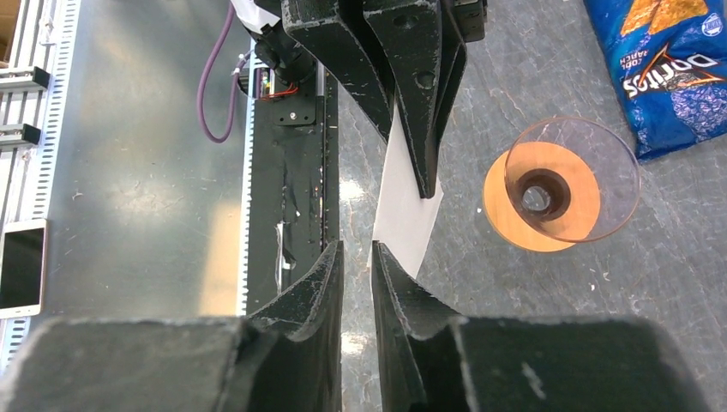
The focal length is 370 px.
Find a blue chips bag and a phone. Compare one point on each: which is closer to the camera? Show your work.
Blue chips bag: pixel (662, 36), depth ≈ 50.7 cm
Phone: pixel (23, 242), depth ≈ 60.1 cm
Depths: 50.7 < 60.1
Closer: blue chips bag
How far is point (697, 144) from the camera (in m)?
0.526
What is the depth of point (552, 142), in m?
0.399
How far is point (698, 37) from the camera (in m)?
0.512
